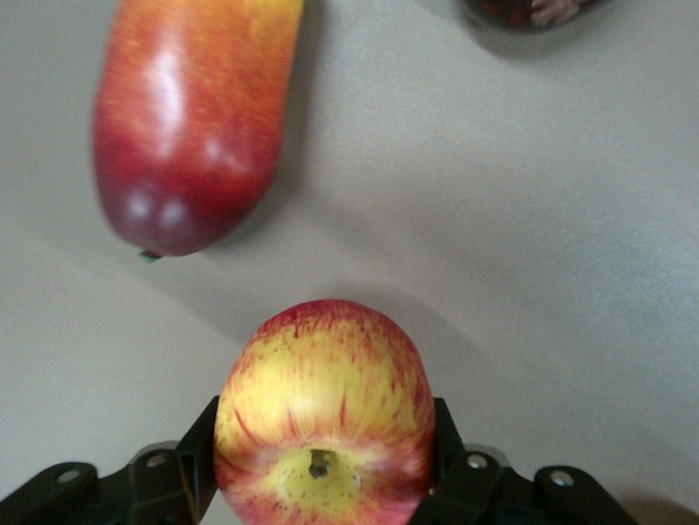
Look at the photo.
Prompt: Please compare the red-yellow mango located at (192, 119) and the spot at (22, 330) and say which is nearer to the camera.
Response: the red-yellow mango located at (192, 119)

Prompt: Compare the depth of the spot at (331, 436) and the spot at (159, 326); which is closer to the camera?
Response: the spot at (331, 436)

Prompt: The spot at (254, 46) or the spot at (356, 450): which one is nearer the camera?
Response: the spot at (356, 450)

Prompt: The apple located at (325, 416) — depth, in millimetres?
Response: about 108 millimetres

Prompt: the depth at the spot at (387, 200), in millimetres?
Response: about 189 millimetres

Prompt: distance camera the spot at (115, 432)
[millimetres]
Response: about 249 millimetres

